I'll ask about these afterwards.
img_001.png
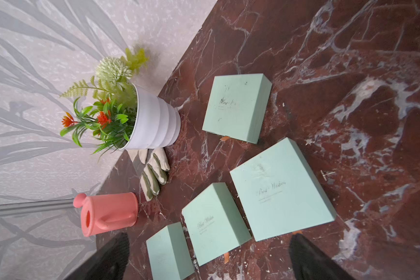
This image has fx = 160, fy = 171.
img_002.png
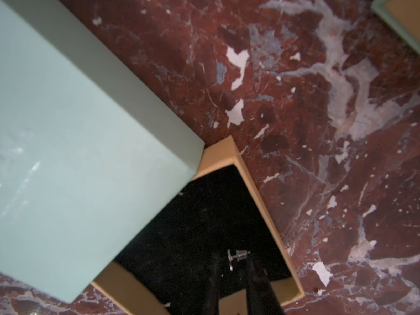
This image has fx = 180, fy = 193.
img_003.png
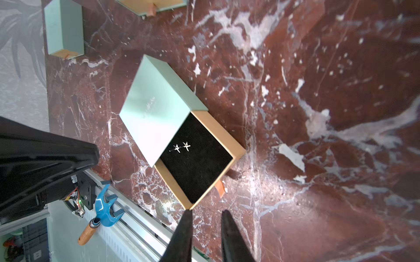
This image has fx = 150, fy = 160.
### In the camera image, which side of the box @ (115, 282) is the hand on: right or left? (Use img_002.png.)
right

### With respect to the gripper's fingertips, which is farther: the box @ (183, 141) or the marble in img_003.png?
marble

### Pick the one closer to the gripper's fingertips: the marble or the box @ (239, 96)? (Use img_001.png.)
box

